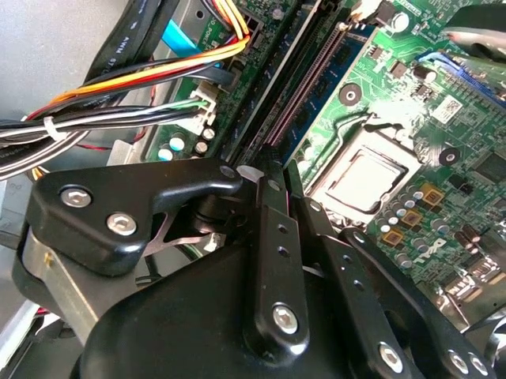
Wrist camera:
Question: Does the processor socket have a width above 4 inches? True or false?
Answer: false

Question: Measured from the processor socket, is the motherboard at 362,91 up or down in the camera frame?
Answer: up

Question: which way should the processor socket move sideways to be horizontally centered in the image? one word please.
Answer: left

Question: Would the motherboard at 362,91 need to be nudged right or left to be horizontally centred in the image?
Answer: left

